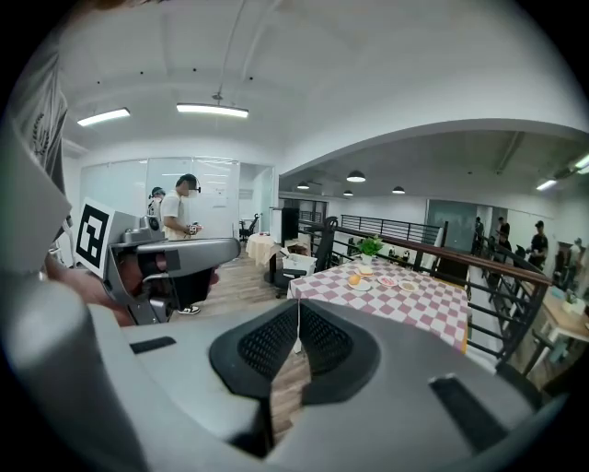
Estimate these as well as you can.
Query: Report the point-to-point distance between the surface at x=370, y=112 and the surface at x=287, y=171. A rough figure will do.
Result: about 2.3 m
Query: Report the point-to-point distance between the surface at x=275, y=137 and the surface at x=227, y=222. A rough figure will do.
Result: about 2.6 m
Query: Report the point-to-point distance between the surface at x=246, y=165 and the surface at x=178, y=159. A rough figure will do.
Result: about 1.8 m
Query: whether the surface at x=178, y=159 is farther from the viewer than the surface at x=370, y=112
Reply YES or NO.
Result: YES
Query: distance from camera to the surface at x=275, y=137? A rough figure will do.
Result: about 3.3 m
Query: the depth at the surface at x=246, y=165? A rough figure will do.
Result: about 3.5 m
Query: Please report the distance between the lens and the surface at x=287, y=171. A rough figure will do.
Result: about 3.3 m
Query: depth check: the surface at x=227, y=222 beyond the surface at x=421, y=282? Reply YES or NO.
Result: YES
